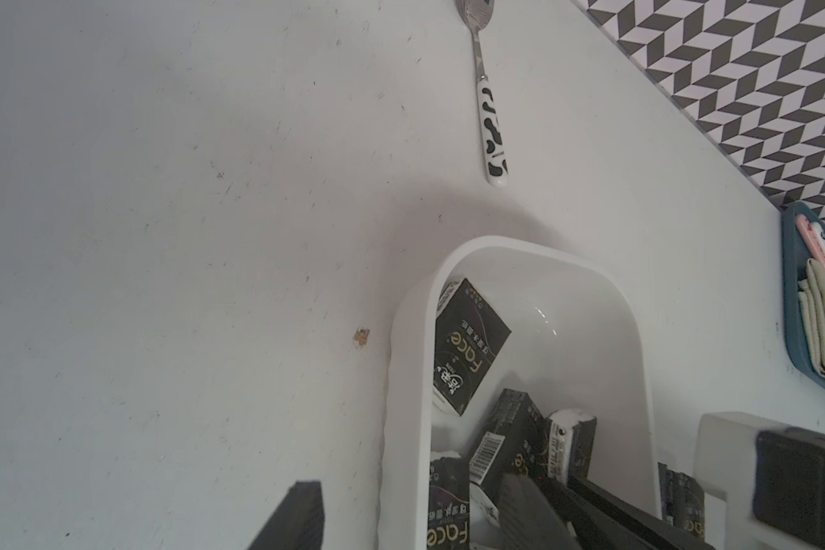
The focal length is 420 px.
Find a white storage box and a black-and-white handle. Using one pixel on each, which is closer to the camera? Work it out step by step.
White storage box: at (572, 350), depth ≈ 31.2 cm
Black-and-white handle: at (488, 117), depth ≈ 34.3 cm
Compare the depths: 31.2 < 34.3
Closer to the camera: white storage box
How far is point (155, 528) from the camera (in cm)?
19.4
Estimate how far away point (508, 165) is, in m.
0.352
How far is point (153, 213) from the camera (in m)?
0.220
